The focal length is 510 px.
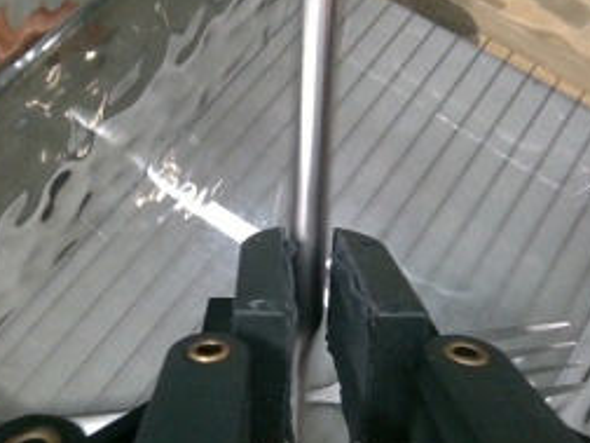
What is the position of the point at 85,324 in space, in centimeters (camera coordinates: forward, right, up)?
(15.6, -6.6, -3.3)

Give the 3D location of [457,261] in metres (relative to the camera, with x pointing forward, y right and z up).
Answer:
(0.177, 0.055, -0.014)

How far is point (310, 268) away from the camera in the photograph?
3.71 inches

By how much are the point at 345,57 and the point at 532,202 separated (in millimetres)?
88

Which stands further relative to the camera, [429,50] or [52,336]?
[429,50]

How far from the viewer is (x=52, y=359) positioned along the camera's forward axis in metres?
0.15

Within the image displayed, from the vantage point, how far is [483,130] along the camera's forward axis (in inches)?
7.75

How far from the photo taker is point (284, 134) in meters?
0.19

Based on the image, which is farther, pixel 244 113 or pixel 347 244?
pixel 244 113

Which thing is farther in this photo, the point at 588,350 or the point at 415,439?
the point at 588,350

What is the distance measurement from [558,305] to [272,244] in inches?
4.93

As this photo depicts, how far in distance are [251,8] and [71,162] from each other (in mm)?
87

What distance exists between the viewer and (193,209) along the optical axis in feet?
0.57

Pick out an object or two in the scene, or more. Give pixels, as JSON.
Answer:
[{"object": "thin silver metal utensil handle", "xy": [312, 92]}]

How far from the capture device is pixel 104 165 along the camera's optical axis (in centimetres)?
15.2

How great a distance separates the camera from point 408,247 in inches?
6.96

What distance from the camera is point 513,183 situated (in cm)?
19.0
